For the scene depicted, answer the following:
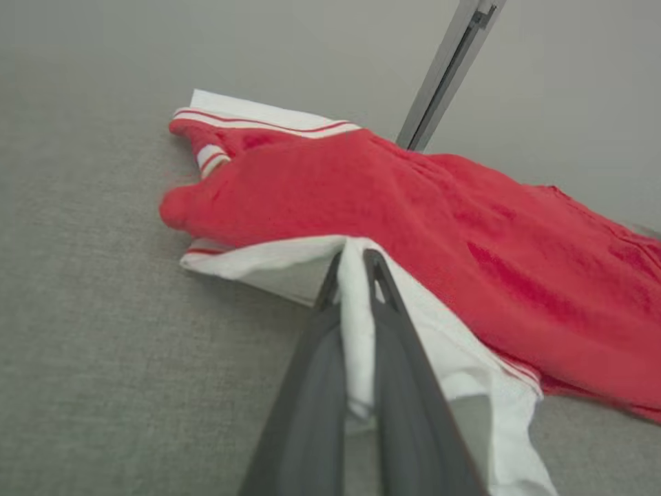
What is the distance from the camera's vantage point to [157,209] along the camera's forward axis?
0.592 feet

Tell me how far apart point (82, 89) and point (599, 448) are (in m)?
0.388

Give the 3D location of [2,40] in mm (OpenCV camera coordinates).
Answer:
(-499, -314, 520)

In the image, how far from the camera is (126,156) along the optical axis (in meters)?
0.207

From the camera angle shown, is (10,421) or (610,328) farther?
(610,328)

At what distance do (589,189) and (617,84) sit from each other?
0.809 ft

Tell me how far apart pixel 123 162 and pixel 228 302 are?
0.374ft

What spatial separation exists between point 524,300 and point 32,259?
0.243 meters

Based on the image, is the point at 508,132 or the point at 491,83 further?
the point at 508,132

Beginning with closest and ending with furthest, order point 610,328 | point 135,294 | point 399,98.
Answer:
point 135,294, point 610,328, point 399,98

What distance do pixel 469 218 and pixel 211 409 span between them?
196 mm

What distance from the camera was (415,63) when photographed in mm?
539

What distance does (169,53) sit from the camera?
21.05 inches

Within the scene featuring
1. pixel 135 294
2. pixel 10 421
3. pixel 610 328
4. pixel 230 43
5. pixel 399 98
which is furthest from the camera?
pixel 399 98

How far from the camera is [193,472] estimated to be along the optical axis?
11.0cm

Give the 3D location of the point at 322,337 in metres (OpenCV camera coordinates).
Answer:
(-0.002, 0.019, 0.073)

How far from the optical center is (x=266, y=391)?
0.429 ft

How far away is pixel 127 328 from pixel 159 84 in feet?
0.807

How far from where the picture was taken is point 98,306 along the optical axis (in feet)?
0.452

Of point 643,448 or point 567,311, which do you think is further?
point 567,311

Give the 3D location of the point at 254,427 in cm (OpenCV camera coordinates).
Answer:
(-2.6, 6.3, 12.2)

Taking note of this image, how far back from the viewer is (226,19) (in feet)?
1.645

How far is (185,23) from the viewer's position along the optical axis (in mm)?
507
